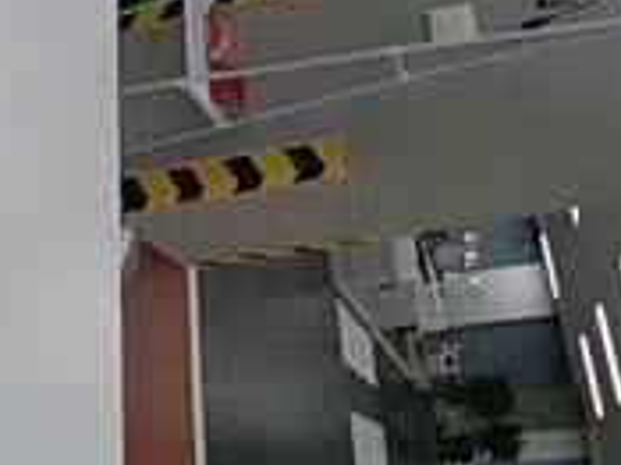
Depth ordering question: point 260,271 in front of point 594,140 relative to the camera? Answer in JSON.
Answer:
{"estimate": false}
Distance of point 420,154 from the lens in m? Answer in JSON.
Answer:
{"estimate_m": 2.31}
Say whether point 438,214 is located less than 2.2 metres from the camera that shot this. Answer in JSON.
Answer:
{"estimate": false}
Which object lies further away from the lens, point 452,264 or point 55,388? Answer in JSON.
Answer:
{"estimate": "point 452,264"}
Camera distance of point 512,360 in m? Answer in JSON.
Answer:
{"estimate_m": 10.64}
